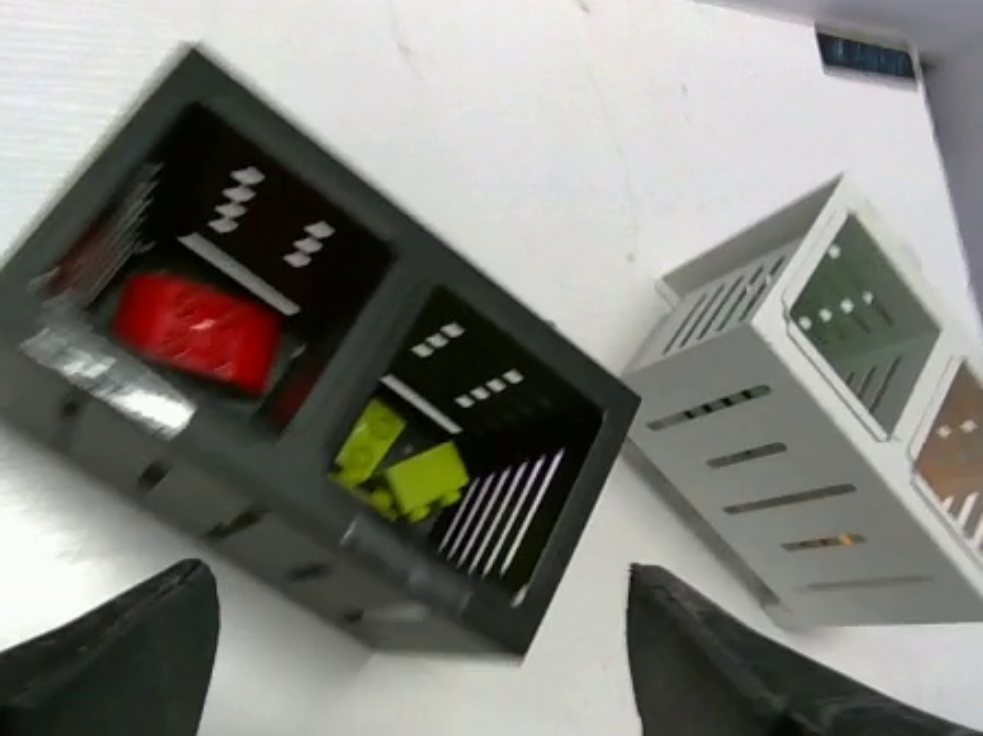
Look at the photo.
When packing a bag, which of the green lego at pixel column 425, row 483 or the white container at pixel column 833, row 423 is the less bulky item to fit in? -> The green lego.
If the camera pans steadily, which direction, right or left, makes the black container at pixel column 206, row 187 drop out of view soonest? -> Right.
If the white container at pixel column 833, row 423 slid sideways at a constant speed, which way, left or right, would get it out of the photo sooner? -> Right.
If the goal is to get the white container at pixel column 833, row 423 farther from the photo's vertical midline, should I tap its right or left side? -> Left.
